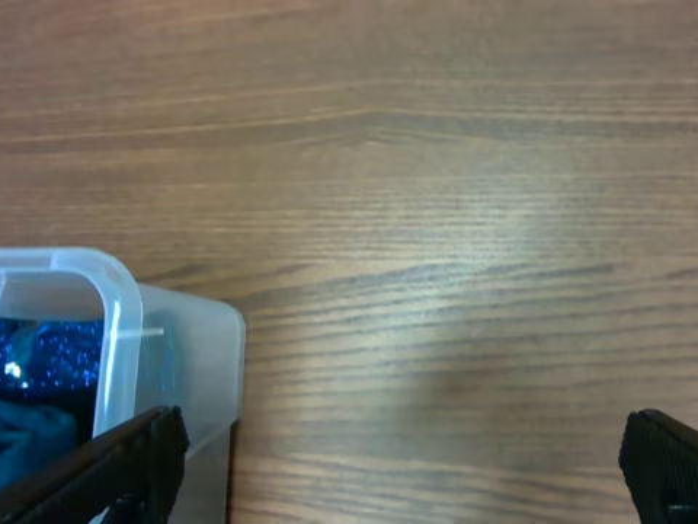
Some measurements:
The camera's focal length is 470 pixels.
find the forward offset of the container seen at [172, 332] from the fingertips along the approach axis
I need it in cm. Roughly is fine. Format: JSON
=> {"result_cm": 12}
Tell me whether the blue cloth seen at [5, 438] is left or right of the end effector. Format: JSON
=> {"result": "left"}
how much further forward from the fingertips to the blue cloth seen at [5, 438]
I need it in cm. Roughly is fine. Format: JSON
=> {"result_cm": 10}
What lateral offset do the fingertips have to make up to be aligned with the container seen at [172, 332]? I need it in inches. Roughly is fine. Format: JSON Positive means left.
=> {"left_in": 4}
